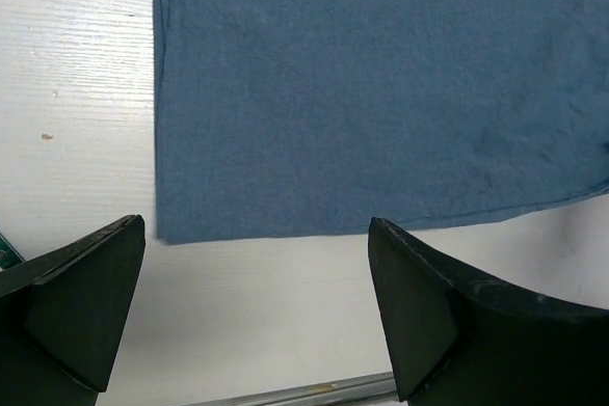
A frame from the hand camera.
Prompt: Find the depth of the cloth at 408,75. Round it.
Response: Somewhere near 35 centimetres.

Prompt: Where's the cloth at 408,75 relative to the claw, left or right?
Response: right

